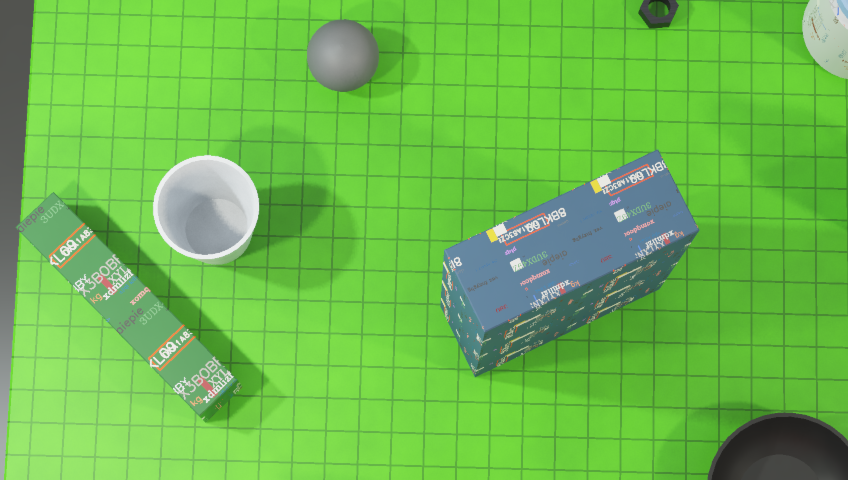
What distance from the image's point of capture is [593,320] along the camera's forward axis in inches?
62.19

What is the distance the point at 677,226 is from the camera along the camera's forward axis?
1.36 m

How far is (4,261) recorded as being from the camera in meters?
2.51

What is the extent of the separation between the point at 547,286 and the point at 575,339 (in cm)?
23.4

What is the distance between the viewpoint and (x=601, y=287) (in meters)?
1.41

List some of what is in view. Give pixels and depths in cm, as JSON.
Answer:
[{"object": "cup", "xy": [207, 209], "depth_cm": 159.3}, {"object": "nut", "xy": [655, 20], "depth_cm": 161.1}]

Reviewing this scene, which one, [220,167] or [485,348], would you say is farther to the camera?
[220,167]

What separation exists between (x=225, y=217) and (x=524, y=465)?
0.29 meters

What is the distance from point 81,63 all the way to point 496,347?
404 mm

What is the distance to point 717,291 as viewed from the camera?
1.59m

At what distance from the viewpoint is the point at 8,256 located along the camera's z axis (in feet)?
8.24

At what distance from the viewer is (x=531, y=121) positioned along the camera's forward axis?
5.284ft

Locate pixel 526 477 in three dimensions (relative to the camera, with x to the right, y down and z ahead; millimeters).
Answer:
(75, 173, 1561)

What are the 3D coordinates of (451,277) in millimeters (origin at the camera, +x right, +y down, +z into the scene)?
(18, 24, 1394)

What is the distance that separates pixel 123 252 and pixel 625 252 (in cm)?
42.1

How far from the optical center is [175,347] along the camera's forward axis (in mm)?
1532

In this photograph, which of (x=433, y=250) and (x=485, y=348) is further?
(x=433, y=250)

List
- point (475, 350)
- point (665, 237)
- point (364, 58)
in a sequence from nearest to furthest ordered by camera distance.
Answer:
point (665, 237)
point (475, 350)
point (364, 58)
